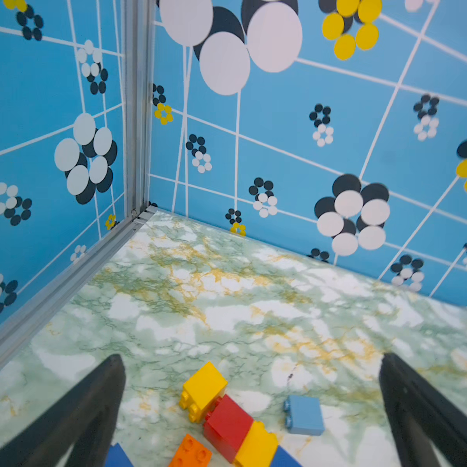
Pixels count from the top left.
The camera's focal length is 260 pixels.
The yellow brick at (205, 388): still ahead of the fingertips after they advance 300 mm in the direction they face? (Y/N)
N
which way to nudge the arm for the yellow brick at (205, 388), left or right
left
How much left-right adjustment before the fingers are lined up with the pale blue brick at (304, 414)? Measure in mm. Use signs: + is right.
66
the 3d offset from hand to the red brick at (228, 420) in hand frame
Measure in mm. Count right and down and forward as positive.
[-19, 203, 89]
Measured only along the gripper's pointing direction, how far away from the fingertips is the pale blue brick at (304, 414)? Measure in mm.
111
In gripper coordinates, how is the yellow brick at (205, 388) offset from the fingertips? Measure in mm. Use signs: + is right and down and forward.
[-45, 194, 114]
